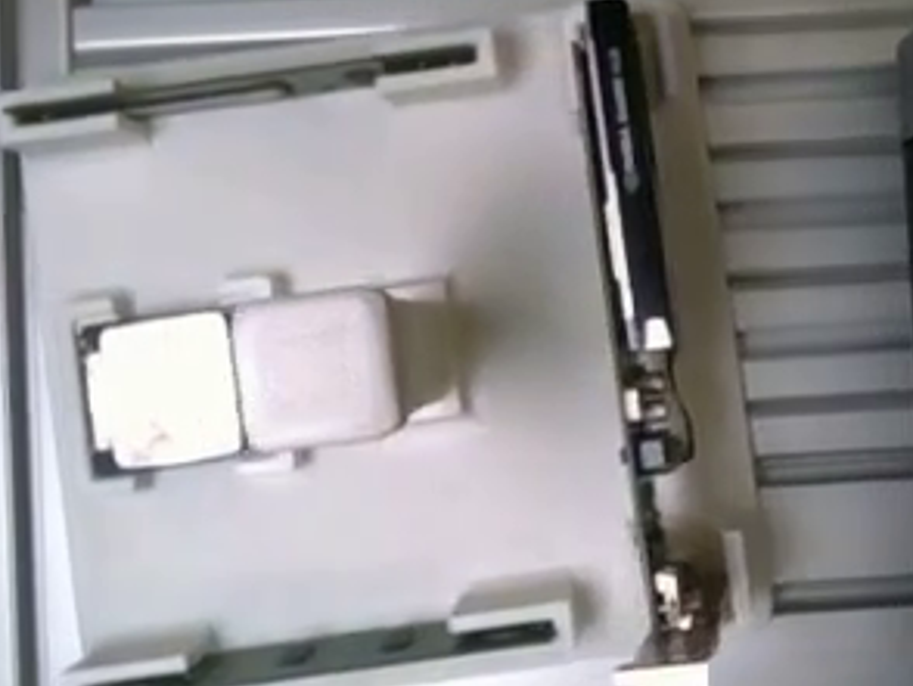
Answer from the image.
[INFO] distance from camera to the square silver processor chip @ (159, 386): 35.5 centimeters
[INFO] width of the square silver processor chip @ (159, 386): 4.4 centimeters
